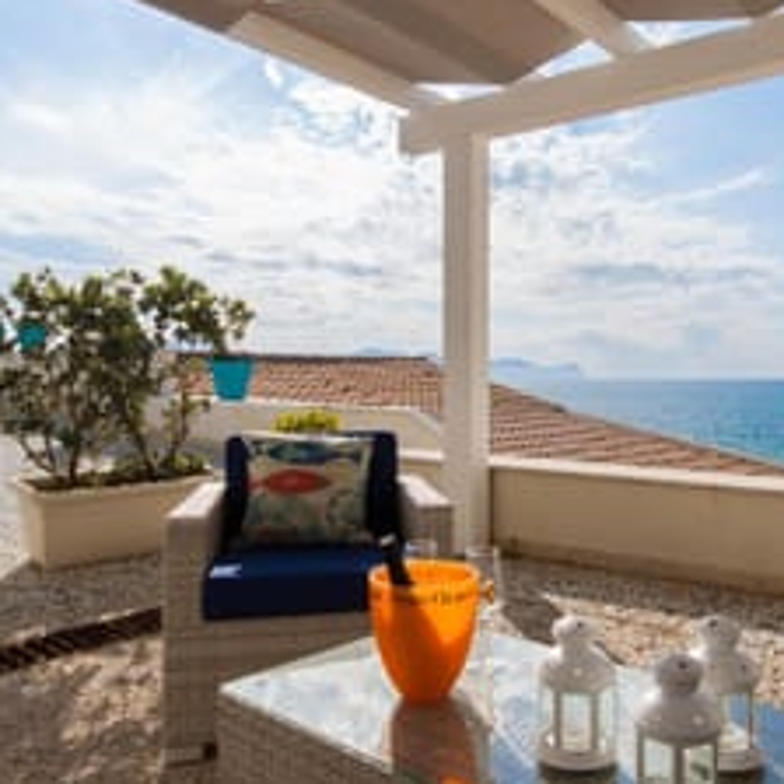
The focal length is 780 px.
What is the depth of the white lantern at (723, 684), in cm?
134.5
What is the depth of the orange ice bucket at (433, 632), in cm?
154.8
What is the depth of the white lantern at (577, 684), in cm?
135.0
